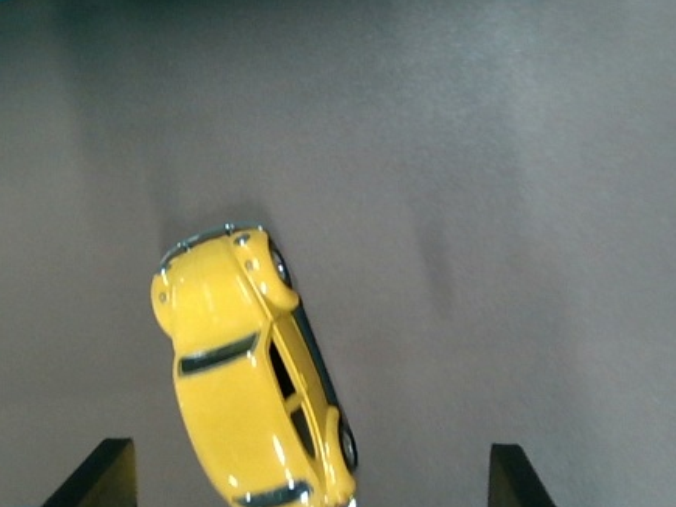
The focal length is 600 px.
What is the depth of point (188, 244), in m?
0.226
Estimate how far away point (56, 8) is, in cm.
23.0
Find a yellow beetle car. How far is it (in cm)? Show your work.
Pixel: (269, 430)
Opposite edges: (182, 413), (323, 359)
Size in the image = sqrt((323 - 182)^2 + (413 - 359)^2) = 151 px
True size ≈ 5.2 cm
Depth = focal length * true size / size in the image = 600 * 5.2 / 151 = 20.7 cm
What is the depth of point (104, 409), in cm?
23.9
